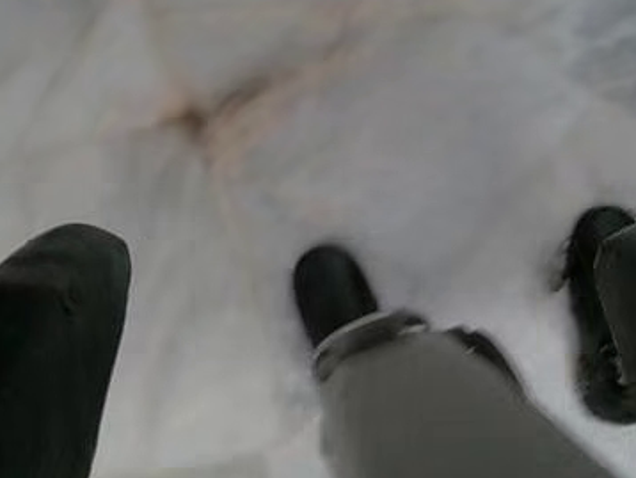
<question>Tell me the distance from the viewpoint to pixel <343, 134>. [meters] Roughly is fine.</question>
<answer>0.62 meters</answer>
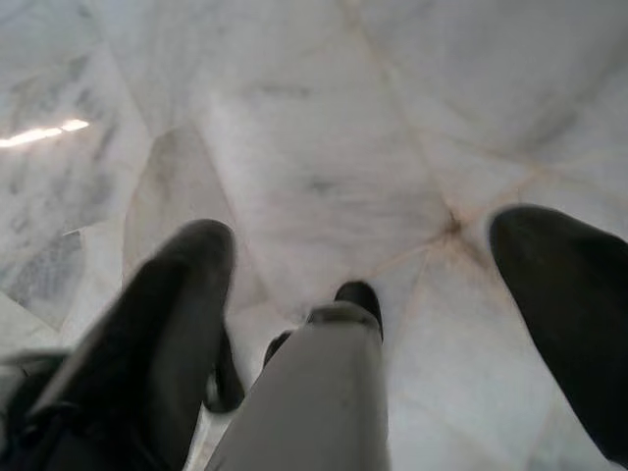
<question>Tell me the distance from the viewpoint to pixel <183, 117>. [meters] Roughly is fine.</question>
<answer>0.66 meters</answer>
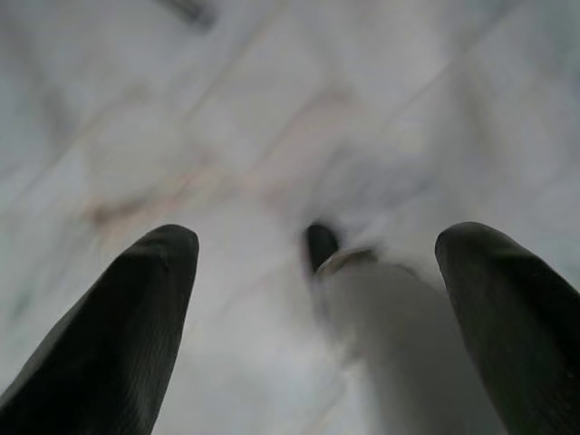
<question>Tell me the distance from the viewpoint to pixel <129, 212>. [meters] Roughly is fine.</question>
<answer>0.62 meters</answer>
